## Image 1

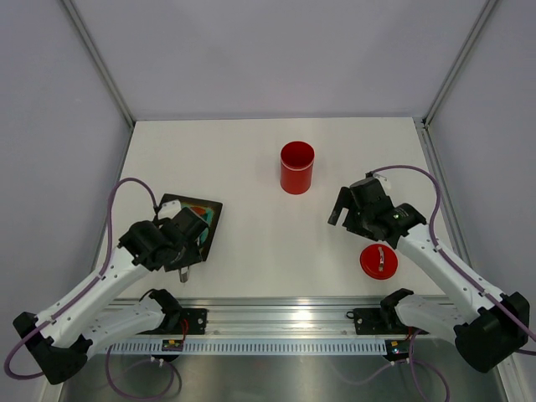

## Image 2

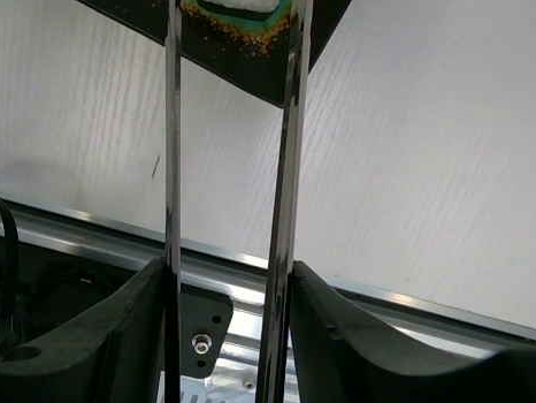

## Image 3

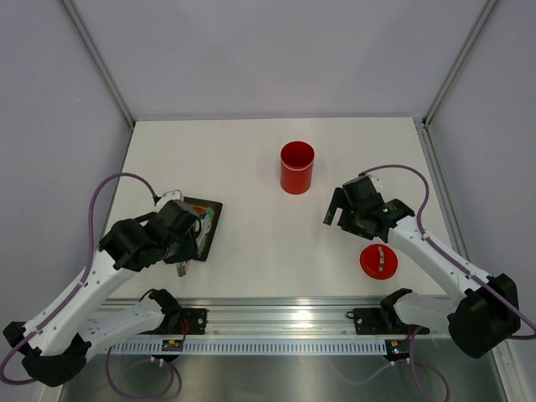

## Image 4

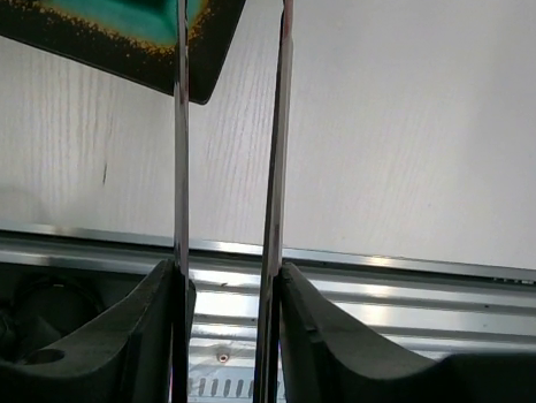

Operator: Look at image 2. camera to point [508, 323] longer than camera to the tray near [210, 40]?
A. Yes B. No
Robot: A.
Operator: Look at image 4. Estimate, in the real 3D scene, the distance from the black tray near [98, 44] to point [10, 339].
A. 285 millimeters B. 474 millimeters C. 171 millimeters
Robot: C.
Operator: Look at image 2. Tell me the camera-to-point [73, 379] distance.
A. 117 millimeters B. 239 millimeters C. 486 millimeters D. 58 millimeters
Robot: D.
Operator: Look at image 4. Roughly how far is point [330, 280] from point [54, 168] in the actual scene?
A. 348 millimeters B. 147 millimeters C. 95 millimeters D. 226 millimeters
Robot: D.
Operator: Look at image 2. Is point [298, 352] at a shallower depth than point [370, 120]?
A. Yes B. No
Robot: A.
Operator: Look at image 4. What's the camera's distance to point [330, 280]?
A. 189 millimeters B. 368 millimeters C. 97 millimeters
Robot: B.
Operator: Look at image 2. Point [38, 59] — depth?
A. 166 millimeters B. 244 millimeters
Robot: B.
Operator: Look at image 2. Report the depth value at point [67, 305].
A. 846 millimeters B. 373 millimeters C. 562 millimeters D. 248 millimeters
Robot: D.
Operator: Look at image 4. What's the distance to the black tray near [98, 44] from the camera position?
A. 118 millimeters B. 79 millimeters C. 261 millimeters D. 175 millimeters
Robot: C.
